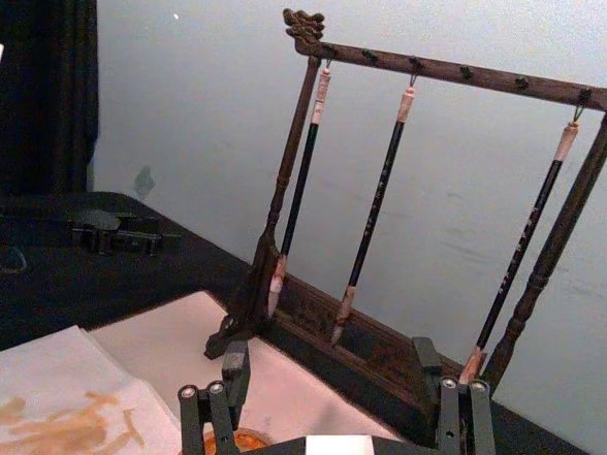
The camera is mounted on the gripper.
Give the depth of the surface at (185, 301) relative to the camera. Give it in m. ~0.533 metres.
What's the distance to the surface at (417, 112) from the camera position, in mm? ~498 millimetres.
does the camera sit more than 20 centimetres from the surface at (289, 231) Yes.
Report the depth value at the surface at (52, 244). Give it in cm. ~34.9 centimetres.
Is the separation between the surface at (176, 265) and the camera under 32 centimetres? No.
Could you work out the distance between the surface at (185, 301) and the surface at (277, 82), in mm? ~348 millimetres.
